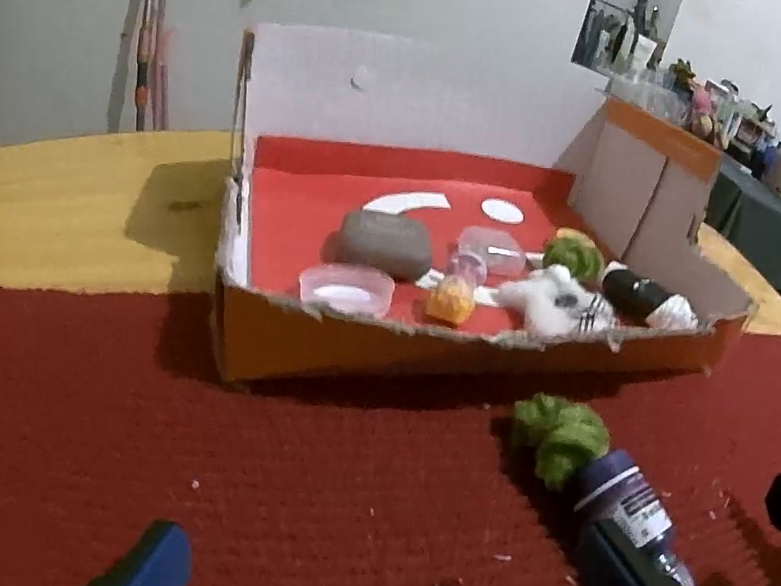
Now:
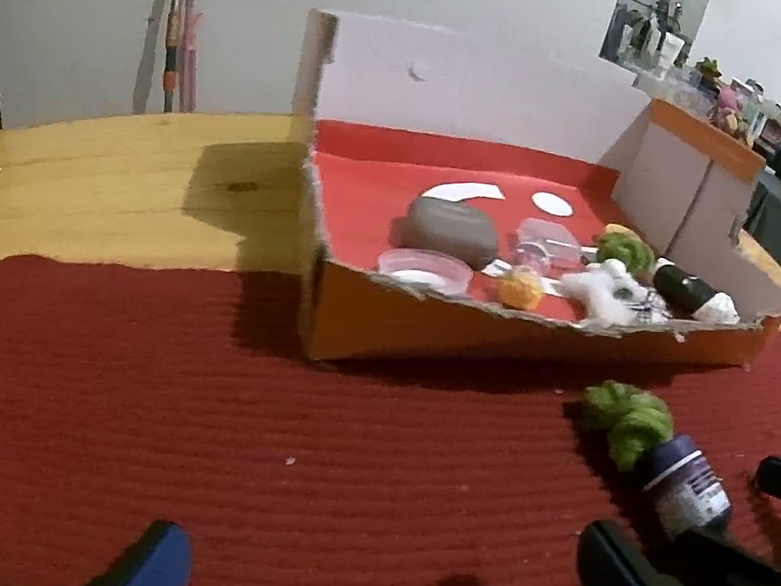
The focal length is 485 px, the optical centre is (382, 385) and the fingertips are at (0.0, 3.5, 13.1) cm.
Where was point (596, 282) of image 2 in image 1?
[537, 290]
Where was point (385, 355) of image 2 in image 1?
[299, 374]
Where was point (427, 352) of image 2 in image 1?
[341, 370]
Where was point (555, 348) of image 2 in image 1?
[478, 363]
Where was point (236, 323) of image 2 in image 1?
[157, 346]
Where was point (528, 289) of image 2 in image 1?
[456, 300]
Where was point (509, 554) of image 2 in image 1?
[418, 579]
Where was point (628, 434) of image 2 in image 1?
[555, 451]
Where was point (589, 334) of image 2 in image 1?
[506, 348]
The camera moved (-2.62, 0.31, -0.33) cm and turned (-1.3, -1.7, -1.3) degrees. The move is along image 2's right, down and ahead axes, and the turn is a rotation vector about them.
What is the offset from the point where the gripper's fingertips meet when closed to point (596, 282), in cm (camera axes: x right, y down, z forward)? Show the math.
In image 1: (537, 290)
Lens distortion: too large to triangulate
Depth: about 23.3 cm
Right of the camera: about 11.3 cm
Down from the camera: about -5.4 cm
From the fingertips = (right, down, depth) - fingertips = (11.3, -5.4, 23.3) - (0.0, 3.5, 13.1) = (11.3, -8.9, 10.2) cm
Between the fingers? no
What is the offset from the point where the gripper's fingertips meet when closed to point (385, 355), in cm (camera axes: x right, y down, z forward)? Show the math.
In image 1: (299, 374)
Lens distortion: small
With the camera's turn undone = (299, 374) rotated by (1.3, 1.7, 1.3) degrees = (314, 361)
Shift in x = 314 - 385 = -71 px
Pixels from centre = 314 - 382 = -68 px
Depth = (focal length * move right - pixels from centre * move ahead) / shift = (485 * (-2.62) - (-68) * (-0.33)) / (-71) = (-1270.7 - 22.44) / (-71) = -1293.14 / (-71) = 18.2 cm
Right of the camera = (x - centre x) * depth / focal length = (385 - 382) * 18.2 / 485 = 0.1 cm
Down from the camera = (y - centre y) * depth / focal length = (355 - 385) * 18.2 / 485 = -1.1 cm
From the fingertips = (right, down, depth) - fingertips = (0.1, -1.1, 18.2) - (0.0, 3.5, 13.1) = (0.1, -4.6, 5.1) cm
Between the fingers? no
